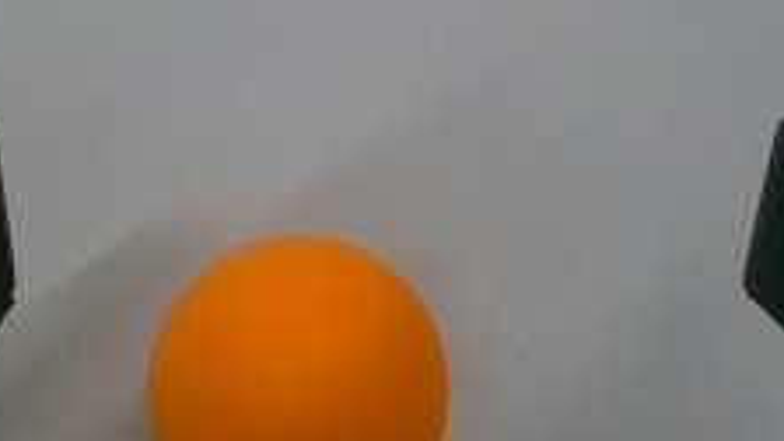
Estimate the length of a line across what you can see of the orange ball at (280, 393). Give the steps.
Real size ≈ 3.9 cm
Edges: (148, 393), (449, 393)
Apparent size = 449 - 148 = 301 px
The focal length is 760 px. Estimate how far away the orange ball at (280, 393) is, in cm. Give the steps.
Depth = focal length × real size / apparent size = 760 × 3.9 / 301 = 9.8 cm
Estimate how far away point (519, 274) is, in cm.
13.9
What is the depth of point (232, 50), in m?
0.153
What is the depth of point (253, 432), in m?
0.090
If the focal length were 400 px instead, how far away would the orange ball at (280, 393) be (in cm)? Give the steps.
Depth = focal length × real size / apparent size = 400 × 3.9 / 301 = 5.2 cm
